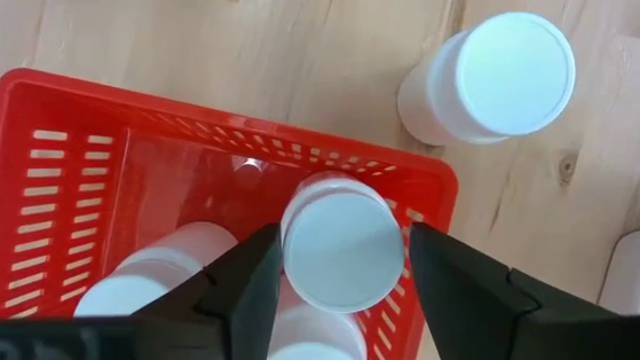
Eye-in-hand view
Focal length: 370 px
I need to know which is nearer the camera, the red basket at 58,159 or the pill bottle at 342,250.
the pill bottle
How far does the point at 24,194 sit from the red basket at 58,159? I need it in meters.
0.017 meters
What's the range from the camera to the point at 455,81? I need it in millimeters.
114 millimeters
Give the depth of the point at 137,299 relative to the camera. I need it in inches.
4.6 inches
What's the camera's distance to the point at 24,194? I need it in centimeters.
13.3 centimeters
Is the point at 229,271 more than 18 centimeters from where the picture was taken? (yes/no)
no
